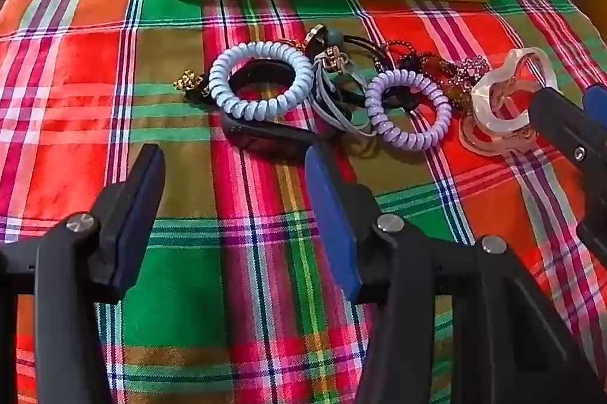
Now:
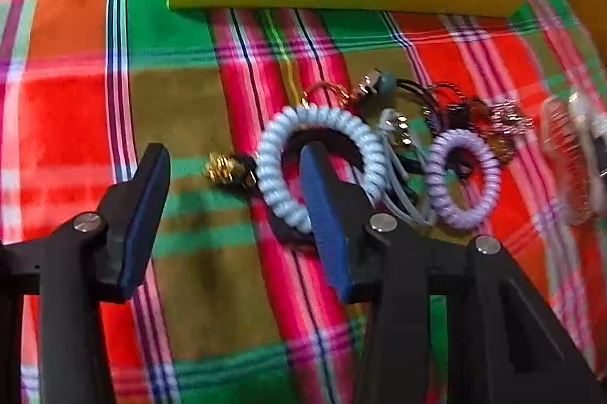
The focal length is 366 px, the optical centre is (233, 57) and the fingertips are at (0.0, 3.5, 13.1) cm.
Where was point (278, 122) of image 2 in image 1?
[232, 50]
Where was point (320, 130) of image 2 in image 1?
[266, 59]
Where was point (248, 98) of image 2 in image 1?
[221, 47]
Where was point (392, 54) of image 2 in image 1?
[349, 23]
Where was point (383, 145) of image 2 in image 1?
[316, 68]
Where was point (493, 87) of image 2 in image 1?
[456, 51]
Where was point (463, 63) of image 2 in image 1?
[426, 32]
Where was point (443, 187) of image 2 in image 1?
[379, 107]
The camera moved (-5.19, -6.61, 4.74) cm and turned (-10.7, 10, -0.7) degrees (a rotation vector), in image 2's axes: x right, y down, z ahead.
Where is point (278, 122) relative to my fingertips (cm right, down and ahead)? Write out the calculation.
In image 1: (232, 50)
Lens distortion: small
Without the rotation = (232, 50) rotated by (10.7, -10, 0.7) degrees = (167, -21)
Disparity in y = -21 − 122 = -143 px
Pixels from centre = -21 − 57 = -78 px
Depth = (focal length × move down − pixels from centre × move ahead) / disparity = (366 × (-6.61) − (-78) × 4.74) / (-143) = (-2419.26 − (-369.72)) / (-143) = -2049.54 / (-143) = 14.3 cm
Right of the camera = (x − centre x) × depth / focal length = (278 − 233) × 14.3 / 366 = 1.8 cm
Down from the camera = (y − centre y) × depth / focal length = (122 − 57) × 14.3 / 366 = 2.5 cm
From the fingertips = (right, down, depth) − fingertips = (1.8, 2.5, 14.3) − (0.0, 3.5, 13.1) = (1.8, -1.0, 1.2) cm
If I closed now, would that point be between the fingertips? maybe
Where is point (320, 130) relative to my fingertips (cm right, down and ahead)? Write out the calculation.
In image 1: (266, 59)
Lens distortion: small
Without the rotation = (266, 59) rotated by (10.7, -10, 0.7) degrees = (202, -10)
Disparity in y = -10 − 130 = -140 px
Pixels from centre = -10 − 57 = -67 px
Depth = (focal length × move down − pixels from centre × move ahead) / disparity = (366 × (-6.61) − (-67) × 4.74) / (-140) = (-2419.26 − (-317.58)) / (-140) = -2101.68 / (-140) = 15.0 cm
Right of the camera ≈ 3.7 cm
Down from the camera ≈ 3.1 cm
From the fingertips = (right, down, depth) − fingertips = (3.7, 3.1, 15.0) − (0.0, 3.5, 13.1) = (3.7, -0.4, 1.9) cm
If I closed now, would that point be between the fingertips? no
